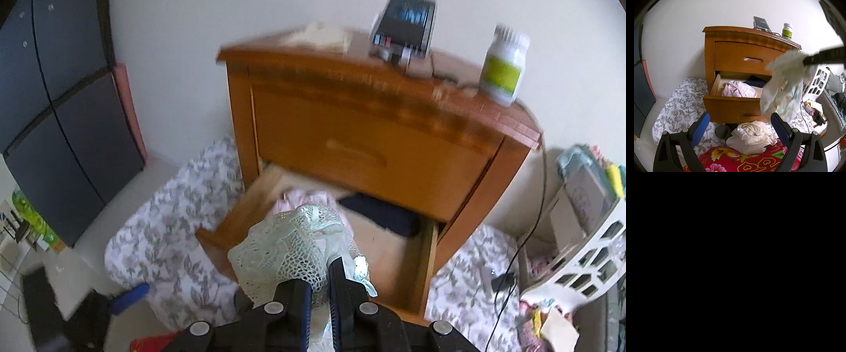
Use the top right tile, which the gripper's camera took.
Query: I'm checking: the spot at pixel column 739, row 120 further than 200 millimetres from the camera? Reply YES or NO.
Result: YES.
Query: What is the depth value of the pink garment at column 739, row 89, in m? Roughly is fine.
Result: 0.39 metres.
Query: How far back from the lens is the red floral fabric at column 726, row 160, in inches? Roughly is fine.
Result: 6 inches.
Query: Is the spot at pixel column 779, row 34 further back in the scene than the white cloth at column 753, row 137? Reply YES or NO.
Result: YES.
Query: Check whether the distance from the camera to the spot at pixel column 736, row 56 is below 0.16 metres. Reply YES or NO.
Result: NO.
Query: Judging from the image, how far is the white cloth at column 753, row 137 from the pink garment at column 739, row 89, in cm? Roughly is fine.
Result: 23 centimetres.
